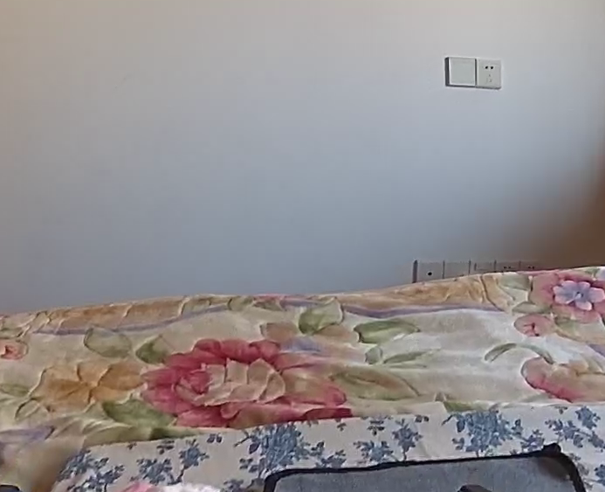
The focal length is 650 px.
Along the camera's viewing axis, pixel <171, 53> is 1.7 metres out.
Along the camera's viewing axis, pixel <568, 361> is 0.9 metres out.
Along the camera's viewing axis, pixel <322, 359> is 0.9 metres out.
